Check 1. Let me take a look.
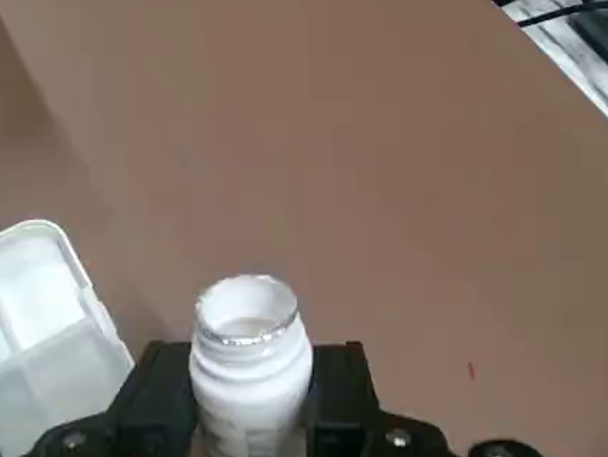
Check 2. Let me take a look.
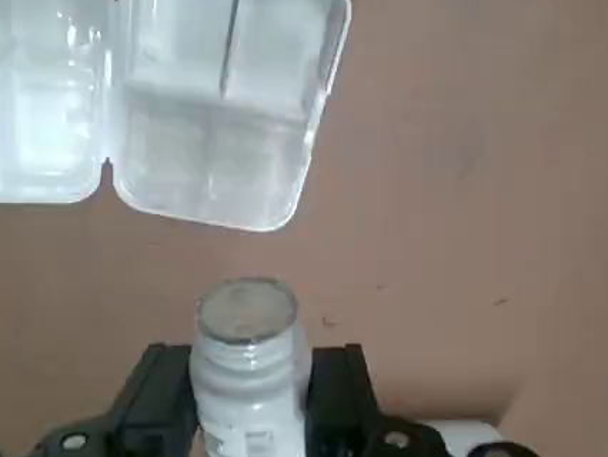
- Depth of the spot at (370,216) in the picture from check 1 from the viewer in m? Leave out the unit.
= 0.315
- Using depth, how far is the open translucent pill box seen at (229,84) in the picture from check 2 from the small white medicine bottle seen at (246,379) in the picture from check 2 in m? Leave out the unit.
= 0.119
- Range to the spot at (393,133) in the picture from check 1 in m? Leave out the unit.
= 0.347
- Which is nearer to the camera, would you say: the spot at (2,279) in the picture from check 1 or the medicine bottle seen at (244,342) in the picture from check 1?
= medicine bottle seen at (244,342) in the picture from check 1
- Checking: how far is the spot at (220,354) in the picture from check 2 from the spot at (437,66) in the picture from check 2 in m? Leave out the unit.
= 0.160
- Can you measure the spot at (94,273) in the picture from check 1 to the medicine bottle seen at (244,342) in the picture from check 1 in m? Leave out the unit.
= 0.167
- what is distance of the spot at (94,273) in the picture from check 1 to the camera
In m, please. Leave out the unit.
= 0.259
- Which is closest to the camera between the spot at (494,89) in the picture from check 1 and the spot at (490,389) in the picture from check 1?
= spot at (490,389) in the picture from check 1
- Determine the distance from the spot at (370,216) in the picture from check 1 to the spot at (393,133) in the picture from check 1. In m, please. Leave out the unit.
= 0.064
